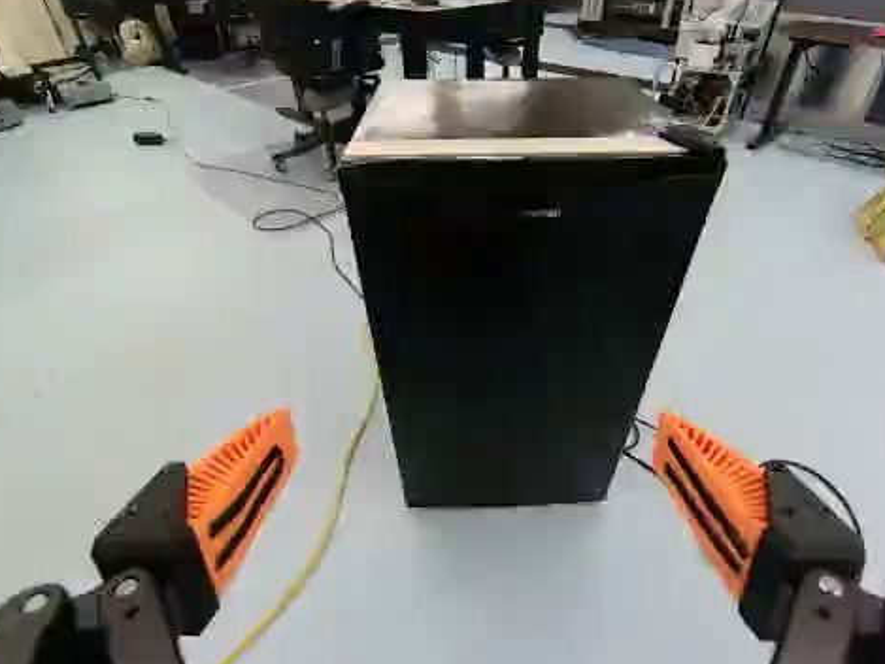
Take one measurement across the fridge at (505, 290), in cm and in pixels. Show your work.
Actual size ≈ 45.6 cm
Opposite edges: (362, 298), (684, 281)
Apparent size = √((684 - 362)² + (298 - 281)²) = 322 px
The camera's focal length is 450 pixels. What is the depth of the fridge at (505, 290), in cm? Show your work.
Distance from the camera = focal length × actual size / apparent size = 450 × 45.6 / 322 = 63.7 cm
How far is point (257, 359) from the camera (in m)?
1.395
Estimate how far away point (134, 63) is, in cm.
500.5
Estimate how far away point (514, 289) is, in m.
0.635
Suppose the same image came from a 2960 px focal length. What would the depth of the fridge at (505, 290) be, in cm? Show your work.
Distance from the camera = focal length × actual size / apparent size = 2960 × 45.6 / 322 = 419.2 cm
